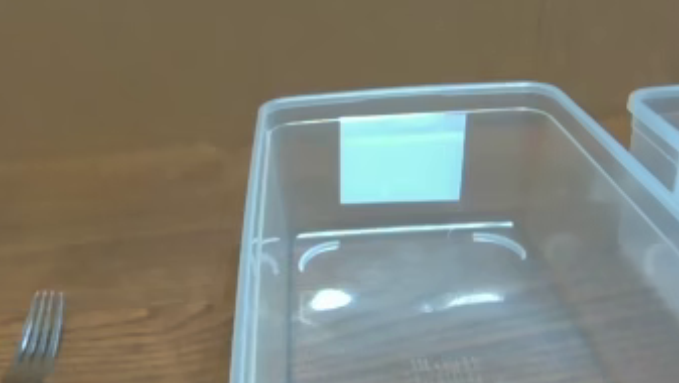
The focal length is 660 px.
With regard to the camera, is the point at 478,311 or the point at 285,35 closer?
the point at 478,311

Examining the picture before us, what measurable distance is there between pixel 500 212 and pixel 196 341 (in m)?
0.223

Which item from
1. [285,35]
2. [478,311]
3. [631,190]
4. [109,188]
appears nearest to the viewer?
[631,190]

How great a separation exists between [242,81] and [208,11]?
0.224 feet

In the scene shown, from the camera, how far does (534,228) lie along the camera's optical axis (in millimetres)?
447

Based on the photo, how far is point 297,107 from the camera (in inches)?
16.28

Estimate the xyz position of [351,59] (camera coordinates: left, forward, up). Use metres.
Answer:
(-0.009, 0.592, 0.117)

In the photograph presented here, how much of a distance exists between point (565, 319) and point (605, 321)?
0.021 meters

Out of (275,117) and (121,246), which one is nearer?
(275,117)

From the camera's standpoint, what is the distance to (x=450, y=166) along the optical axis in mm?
441

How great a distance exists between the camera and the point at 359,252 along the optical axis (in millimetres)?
437

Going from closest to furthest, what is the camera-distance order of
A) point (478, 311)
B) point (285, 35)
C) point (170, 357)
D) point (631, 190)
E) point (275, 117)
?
1. point (631, 190)
2. point (170, 357)
3. point (478, 311)
4. point (275, 117)
5. point (285, 35)

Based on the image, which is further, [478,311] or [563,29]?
[563,29]

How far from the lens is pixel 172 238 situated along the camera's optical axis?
1.512 ft

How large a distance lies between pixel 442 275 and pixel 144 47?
0.332 metres

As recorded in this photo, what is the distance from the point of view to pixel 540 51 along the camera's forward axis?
607 mm

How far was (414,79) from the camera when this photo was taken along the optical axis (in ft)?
1.991

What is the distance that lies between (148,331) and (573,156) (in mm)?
264

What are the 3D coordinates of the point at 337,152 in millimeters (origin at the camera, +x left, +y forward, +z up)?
(2, 429, 25)

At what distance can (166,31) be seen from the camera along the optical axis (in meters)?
0.562

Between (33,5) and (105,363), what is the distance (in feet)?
1.125

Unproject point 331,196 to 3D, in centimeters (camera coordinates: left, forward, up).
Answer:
(0.6, 44.3, -0.4)

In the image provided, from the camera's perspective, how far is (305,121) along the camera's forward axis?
16.44 inches
